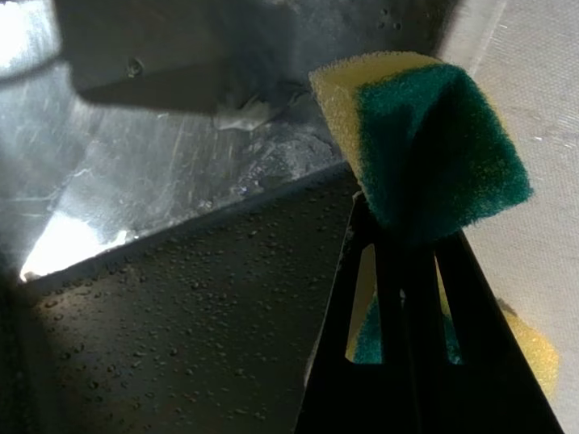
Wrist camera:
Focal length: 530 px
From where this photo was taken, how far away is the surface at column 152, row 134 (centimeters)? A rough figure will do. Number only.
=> 35
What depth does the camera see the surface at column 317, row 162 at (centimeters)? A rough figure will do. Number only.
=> 42
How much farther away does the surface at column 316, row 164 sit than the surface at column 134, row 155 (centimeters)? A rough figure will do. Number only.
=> 7
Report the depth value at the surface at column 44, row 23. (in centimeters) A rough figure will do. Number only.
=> 30
